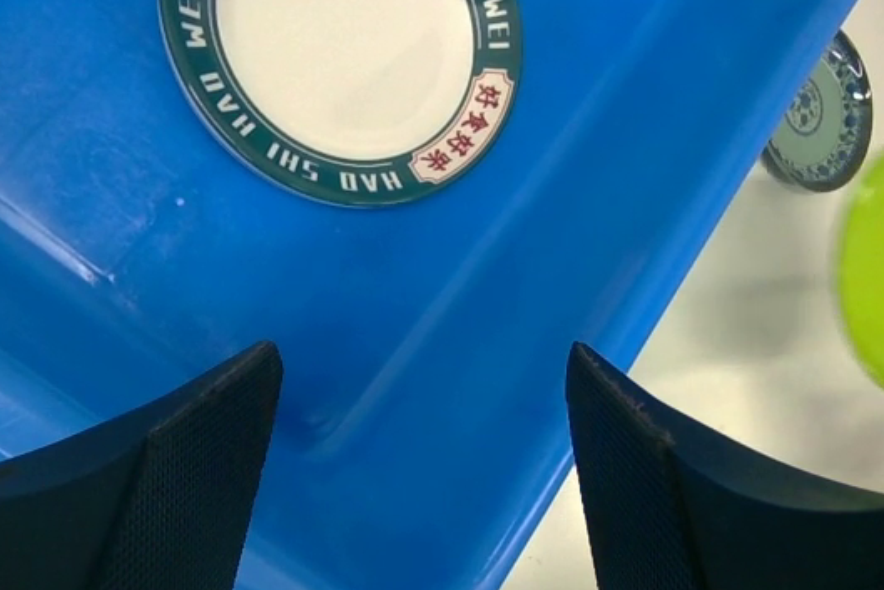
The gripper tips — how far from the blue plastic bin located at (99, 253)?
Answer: 0.236 m away.
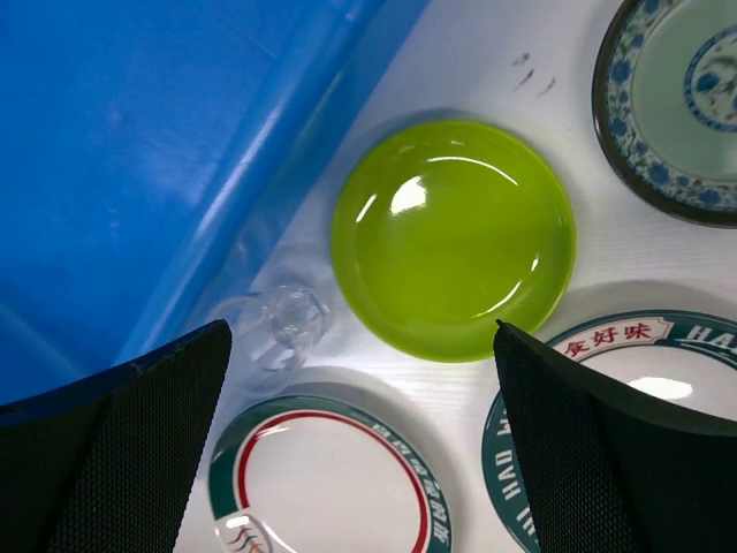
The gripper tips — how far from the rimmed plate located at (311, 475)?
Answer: 0.255 m away.
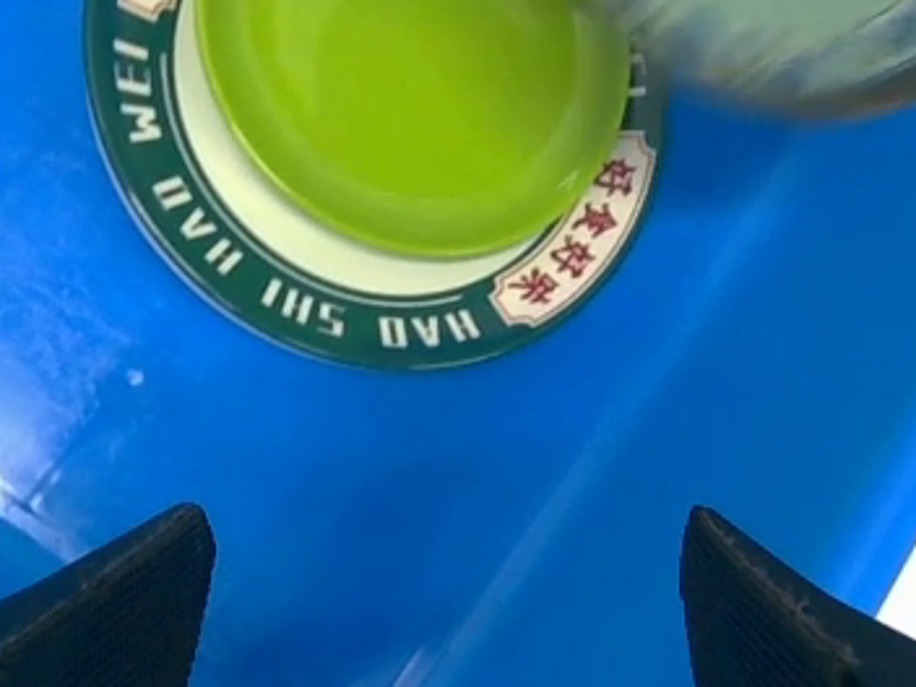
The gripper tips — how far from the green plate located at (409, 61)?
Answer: 0.236 m away.
